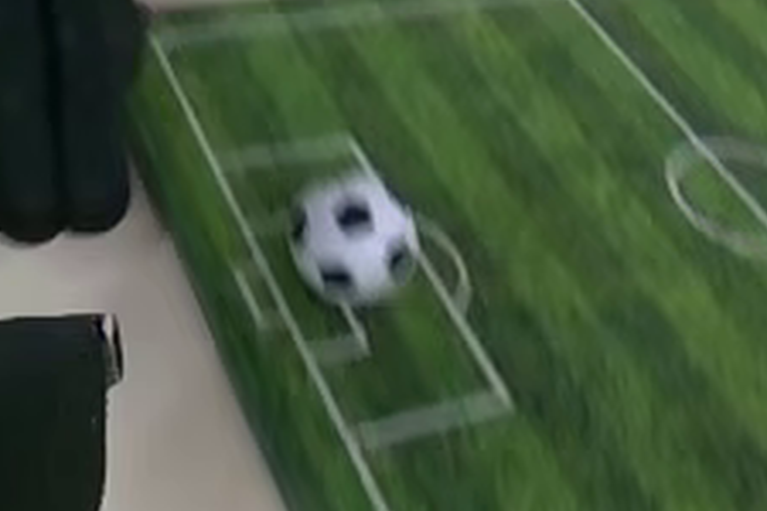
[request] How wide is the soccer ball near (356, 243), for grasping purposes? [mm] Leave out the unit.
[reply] 23
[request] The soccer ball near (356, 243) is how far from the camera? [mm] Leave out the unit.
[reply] 244
